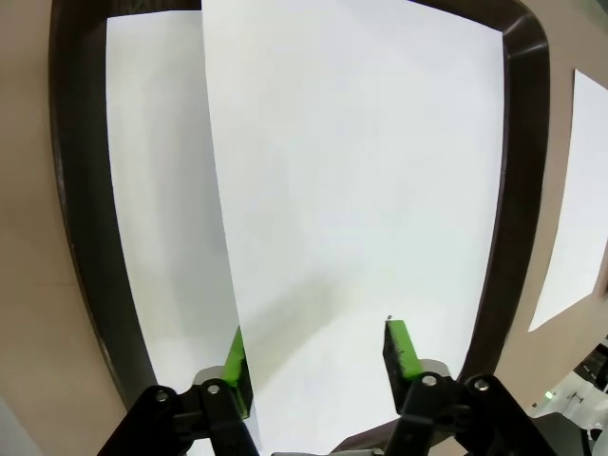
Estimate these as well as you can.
- lens-to-spot at pixel [438, 213] distance: 207mm
- the spot at pixel [408, 56] depth: 165mm
- the spot at pixel [27, 232] or the spot at pixel [455, 369] farther away: the spot at pixel [455, 369]
- the spot at pixel [386, 87] range from camera: 166mm
